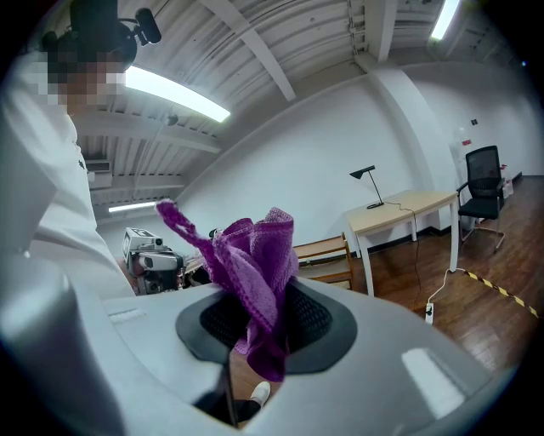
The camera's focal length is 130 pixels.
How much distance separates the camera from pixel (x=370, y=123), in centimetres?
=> 128.3cm
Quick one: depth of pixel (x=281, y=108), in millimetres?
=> 1695mm
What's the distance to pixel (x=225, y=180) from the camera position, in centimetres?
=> 262.6cm
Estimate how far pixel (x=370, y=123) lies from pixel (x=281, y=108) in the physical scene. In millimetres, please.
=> 1343mm
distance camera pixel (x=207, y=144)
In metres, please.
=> 2.084m
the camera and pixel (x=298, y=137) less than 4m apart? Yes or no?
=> Yes
